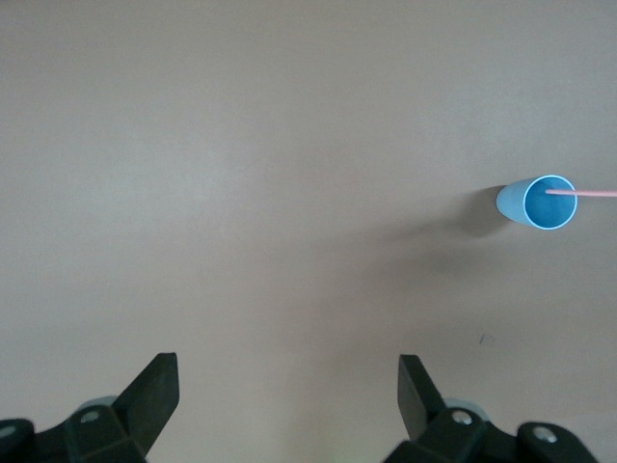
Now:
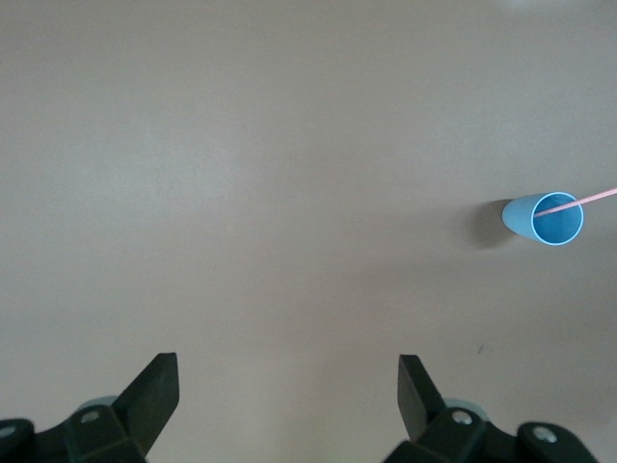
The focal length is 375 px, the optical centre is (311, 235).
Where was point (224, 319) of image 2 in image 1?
[221, 321]
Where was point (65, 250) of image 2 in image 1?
[62, 260]
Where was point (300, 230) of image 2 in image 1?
[292, 227]
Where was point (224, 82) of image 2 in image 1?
[208, 85]
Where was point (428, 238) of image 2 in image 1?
[421, 229]
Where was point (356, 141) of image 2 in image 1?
[343, 135]
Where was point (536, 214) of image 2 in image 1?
[528, 199]
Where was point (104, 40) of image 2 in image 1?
[89, 51]
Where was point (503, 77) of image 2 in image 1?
[489, 62]
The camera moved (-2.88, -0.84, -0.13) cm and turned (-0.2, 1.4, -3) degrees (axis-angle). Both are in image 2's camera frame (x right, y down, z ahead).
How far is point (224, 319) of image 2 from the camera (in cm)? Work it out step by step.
Same point in image 1: (221, 321)
Lens distortion: small
Corrected for the turn = (221, 321) rotated by (0.2, -1.4, 3) degrees = (207, 315)
Parallax in x = 207 - 224 = -17 px
Pixels from centre = 207 - 311 = -104 px
Depth = (focal length * move right - pixels from centre * move ahead) / parallax = (375 * (-2.88) - (-104) * (-0.13)) / (-17) = (-1080 - 13.52) / (-17) = -1093.52 / (-17) = 64.3 cm
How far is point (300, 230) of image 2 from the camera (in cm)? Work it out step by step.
Same point in image 1: (292, 227)
Lens distortion: small
Corrected for the turn = (292, 227) rotated by (0.2, -1.4, 3) degrees = (283, 224)
Parallax in x = 283 - 300 = -17 px
Pixels from centre = 283 - 311 = -28 px
Depth = (focal length * move right - pixels from centre * move ahead) / parallax = (375 * (-2.88) - (-28) * (-0.13)) / (-17) = (-1080 - 3.64) / (-17) = -1083.64 / (-17) = 63.7 cm
